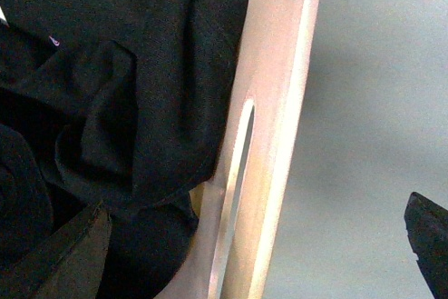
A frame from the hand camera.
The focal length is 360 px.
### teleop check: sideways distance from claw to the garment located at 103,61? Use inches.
left 3.0

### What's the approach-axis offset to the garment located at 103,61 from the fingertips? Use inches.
4.9

